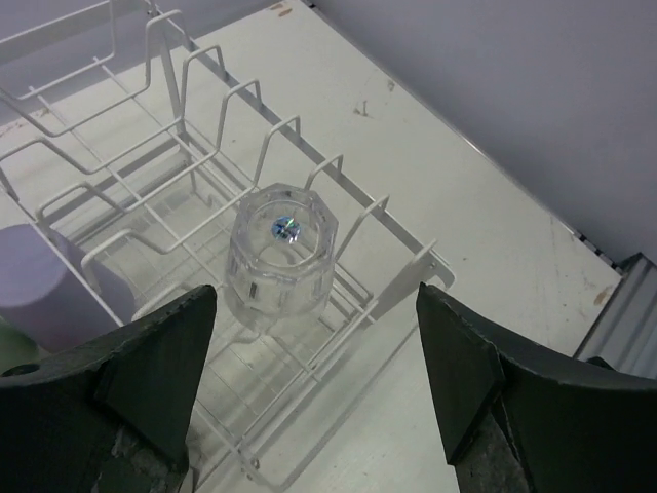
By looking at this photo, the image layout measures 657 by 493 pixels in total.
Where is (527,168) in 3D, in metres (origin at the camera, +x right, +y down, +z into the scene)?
(0.308, -0.129, 0.637)

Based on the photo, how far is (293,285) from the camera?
17.9 cm

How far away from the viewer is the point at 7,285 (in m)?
0.256

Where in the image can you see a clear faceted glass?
(279, 257)

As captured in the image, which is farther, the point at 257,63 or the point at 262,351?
the point at 257,63

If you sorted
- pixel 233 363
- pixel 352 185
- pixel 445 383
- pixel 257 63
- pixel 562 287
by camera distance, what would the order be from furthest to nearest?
pixel 257 63 → pixel 562 287 → pixel 233 363 → pixel 352 185 → pixel 445 383

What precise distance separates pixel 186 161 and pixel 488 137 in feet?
1.540

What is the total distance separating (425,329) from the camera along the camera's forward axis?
0.141 meters

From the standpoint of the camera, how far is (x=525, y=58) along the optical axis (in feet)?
1.778

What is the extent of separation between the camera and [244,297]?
19.7cm

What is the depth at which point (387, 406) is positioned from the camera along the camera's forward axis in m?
0.441

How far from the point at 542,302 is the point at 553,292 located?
0.027 meters

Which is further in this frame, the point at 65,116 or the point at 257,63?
the point at 257,63

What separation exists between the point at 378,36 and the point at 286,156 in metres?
0.314

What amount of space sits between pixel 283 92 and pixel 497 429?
59.6cm

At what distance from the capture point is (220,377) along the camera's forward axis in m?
0.418

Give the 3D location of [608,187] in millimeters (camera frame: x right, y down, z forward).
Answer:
(389, -89, 563)

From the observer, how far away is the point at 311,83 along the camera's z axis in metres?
0.620
